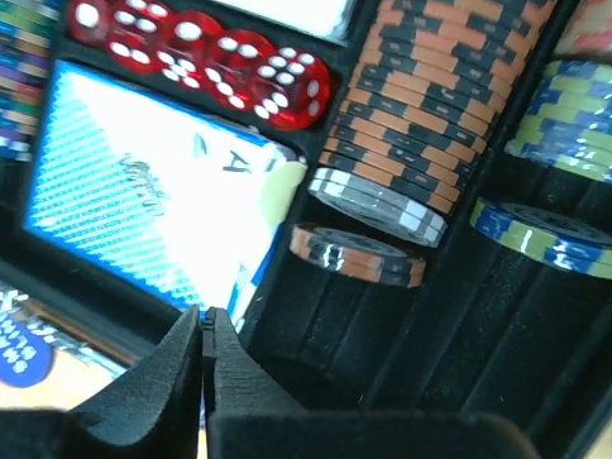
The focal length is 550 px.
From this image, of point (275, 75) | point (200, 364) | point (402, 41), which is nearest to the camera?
point (200, 364)

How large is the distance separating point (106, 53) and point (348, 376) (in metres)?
0.14

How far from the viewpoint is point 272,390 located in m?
0.09

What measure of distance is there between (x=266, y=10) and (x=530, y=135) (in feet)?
0.26

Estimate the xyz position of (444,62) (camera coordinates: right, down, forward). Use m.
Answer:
(0.031, -0.039, 0.134)

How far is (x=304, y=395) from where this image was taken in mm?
180

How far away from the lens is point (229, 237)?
171 millimetres

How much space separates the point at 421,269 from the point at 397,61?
5.6 cm

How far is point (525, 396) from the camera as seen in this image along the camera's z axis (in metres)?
0.17

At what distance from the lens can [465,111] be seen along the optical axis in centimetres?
13.8

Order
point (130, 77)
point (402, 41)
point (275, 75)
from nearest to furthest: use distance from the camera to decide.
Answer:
point (402, 41) < point (275, 75) < point (130, 77)

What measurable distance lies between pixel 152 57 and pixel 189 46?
0.045 feet

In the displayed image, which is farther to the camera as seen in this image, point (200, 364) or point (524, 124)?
point (524, 124)

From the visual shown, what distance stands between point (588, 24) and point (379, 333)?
101 mm

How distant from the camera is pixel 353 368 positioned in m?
0.19

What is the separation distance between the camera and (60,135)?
0.605 feet

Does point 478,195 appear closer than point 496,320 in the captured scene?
Yes

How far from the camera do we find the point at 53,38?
18.0 centimetres

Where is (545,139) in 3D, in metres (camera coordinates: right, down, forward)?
(0.055, -0.021, 0.137)

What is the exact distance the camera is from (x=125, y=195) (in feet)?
0.59

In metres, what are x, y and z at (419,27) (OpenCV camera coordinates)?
(0.026, -0.048, 0.135)

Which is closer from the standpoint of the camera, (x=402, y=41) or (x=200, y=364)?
(x=200, y=364)
